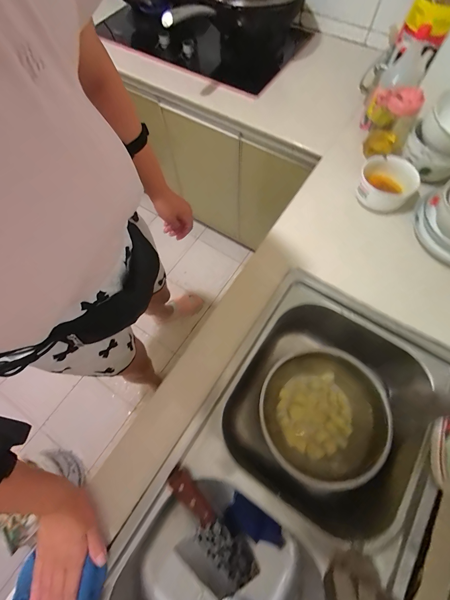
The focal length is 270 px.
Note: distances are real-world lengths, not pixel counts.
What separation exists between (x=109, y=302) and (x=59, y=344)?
0.416 ft

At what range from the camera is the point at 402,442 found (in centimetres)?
60.7

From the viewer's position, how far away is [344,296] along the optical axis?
569mm

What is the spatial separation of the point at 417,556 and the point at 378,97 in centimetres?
94.0

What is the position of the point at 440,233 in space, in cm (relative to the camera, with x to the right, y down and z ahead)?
(47.7, -14.7, 59.2)

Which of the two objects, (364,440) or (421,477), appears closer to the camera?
(421,477)

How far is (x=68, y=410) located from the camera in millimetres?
1135

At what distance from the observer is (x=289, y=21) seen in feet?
2.751

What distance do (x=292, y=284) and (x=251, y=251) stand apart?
0.861 meters

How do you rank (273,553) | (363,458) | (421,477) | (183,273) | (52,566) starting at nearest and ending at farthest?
(52,566) → (421,477) → (273,553) → (363,458) → (183,273)

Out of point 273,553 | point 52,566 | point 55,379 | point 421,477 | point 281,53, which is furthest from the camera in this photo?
point 55,379

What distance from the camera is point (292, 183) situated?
1.029 m

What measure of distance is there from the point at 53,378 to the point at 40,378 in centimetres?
4.9

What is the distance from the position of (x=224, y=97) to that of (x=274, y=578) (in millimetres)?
1190

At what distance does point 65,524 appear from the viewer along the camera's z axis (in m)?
0.397

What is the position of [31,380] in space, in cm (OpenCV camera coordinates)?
(-82.2, 34.3, 113.7)

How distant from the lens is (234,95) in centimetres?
80.3

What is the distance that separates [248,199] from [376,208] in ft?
2.199

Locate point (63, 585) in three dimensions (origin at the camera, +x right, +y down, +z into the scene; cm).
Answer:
(-23.1, 40.9, 38.4)

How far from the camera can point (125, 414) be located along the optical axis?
1165 mm

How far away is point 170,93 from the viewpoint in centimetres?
86.5

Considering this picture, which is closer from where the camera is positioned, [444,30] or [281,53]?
[444,30]

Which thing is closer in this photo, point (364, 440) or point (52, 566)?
point (52, 566)
